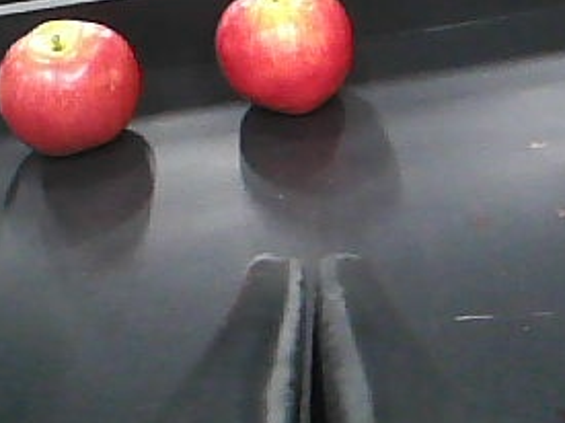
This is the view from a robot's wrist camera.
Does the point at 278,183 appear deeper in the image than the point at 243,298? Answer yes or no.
yes

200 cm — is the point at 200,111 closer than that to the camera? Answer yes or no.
yes

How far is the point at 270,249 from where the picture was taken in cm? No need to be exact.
about 61 cm

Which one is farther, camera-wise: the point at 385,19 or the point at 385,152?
the point at 385,19

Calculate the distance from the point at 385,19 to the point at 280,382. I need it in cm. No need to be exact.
about 76 cm

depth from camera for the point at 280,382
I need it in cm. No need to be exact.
about 9 cm

